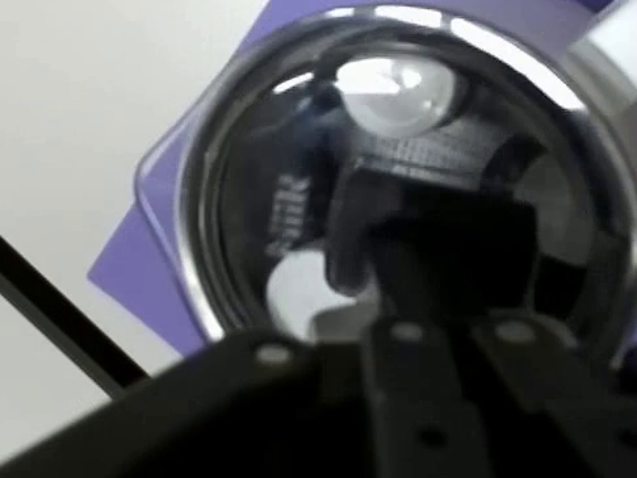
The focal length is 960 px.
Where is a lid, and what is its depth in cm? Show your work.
Pixel: (407, 176)
Endpoints: (183, 166), (633, 185)
Span in the image = √((633 − 183)² + (185 − 166)²) = 450 px
True span ≈ 8.2 cm
Depth = focal length × true span ÷ span in the image = 960 × 8.2 ÷ 450 = 17.5 cm
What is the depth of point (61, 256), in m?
0.332
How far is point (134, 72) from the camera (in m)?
0.297
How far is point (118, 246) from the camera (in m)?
0.319
